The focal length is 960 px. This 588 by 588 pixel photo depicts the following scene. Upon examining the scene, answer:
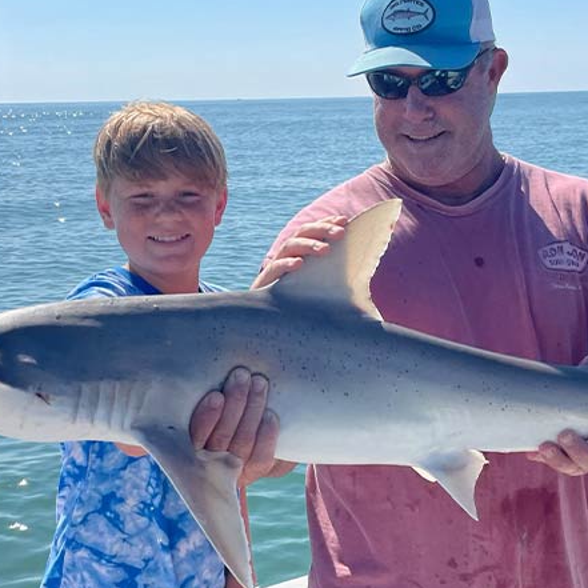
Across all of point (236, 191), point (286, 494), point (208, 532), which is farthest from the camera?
point (236, 191)

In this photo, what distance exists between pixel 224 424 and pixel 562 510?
36.5 inches

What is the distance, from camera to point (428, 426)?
7.03ft

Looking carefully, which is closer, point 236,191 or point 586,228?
point 586,228

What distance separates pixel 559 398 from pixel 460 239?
489mm

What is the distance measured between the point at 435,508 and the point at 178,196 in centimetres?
105

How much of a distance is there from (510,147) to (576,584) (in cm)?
5334

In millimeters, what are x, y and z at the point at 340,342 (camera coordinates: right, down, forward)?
(104, 106, 2131)

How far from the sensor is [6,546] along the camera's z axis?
7.51m

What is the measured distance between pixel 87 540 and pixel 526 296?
1241mm

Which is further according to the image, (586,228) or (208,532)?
(586,228)

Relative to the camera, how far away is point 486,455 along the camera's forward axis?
2.42 m

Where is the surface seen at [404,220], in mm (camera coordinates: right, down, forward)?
(281, -186, 2428)

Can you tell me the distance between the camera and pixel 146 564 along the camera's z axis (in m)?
2.43

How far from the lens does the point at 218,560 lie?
2557 millimetres

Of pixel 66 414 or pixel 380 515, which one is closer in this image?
pixel 66 414

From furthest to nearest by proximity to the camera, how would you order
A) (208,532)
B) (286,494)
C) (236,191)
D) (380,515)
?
(236,191), (286,494), (380,515), (208,532)

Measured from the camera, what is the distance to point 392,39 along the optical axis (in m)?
2.42

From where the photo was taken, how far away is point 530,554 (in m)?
2.38

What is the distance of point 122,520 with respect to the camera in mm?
2419

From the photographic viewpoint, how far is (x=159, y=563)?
8.01 feet

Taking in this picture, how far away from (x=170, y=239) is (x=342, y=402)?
723 mm

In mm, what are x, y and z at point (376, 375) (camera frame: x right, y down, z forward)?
(184, 180, 2132)
